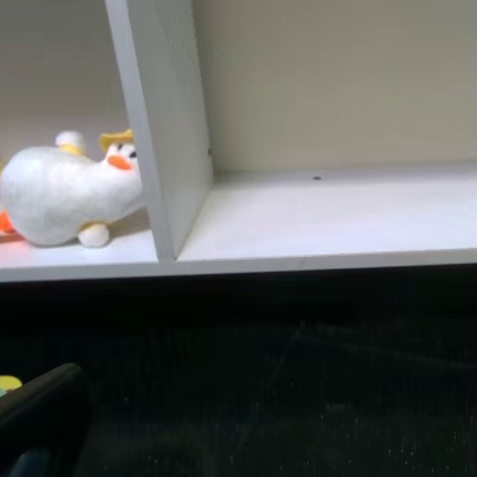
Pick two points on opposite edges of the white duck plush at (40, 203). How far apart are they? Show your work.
Actual span ~ 7.5 cm
Edge pixels: (38, 147), (42, 245)
Span in the image = sqrt((42 - 38)**2 + (245 - 147)**2) = 98 px
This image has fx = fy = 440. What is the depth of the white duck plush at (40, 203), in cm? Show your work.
Distance = focal length * actual span / span in the image = 440 * 7.5 / 98 = 33.7 cm
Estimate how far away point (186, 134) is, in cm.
35.8
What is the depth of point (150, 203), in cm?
29.4
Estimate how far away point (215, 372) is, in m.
0.337
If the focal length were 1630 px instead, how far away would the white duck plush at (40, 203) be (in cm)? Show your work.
Distance = focal length * actual span / span in the image = 1630 * 7.5 / 98 = 124.7 cm
